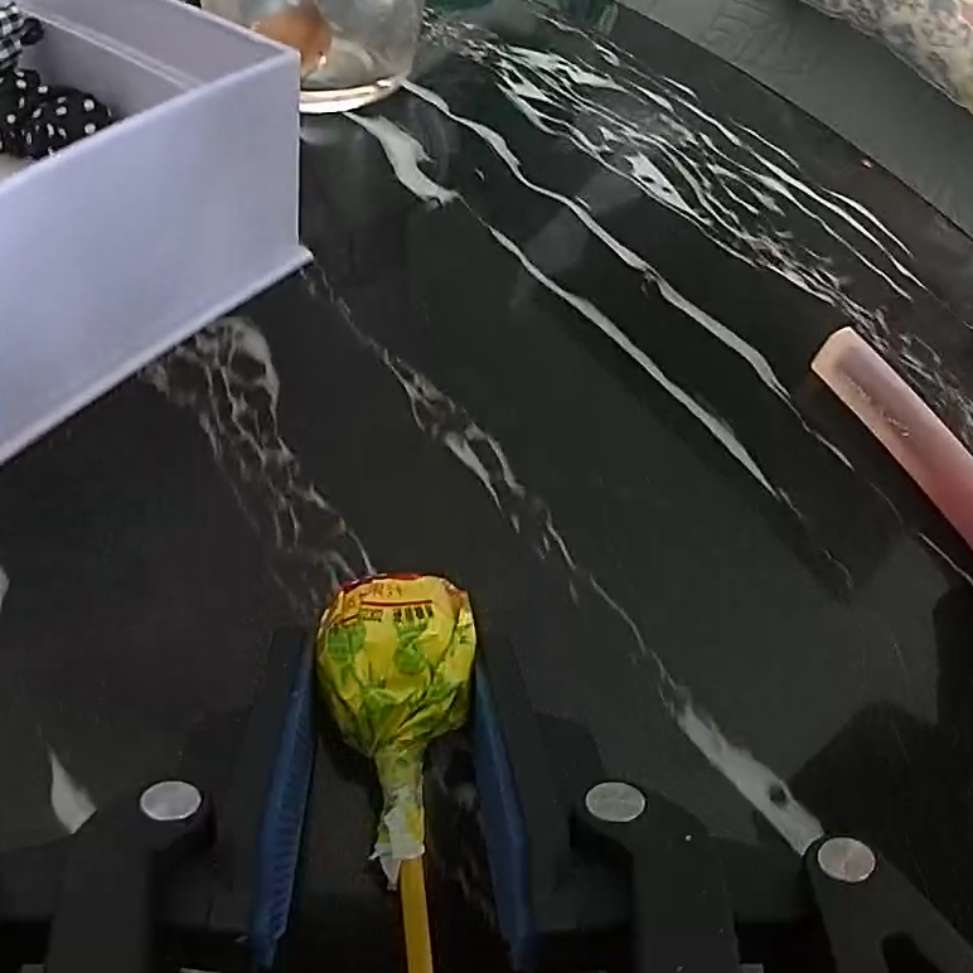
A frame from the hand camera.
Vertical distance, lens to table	5 in
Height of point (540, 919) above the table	2 in
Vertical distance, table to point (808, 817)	0 in
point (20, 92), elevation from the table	1 in
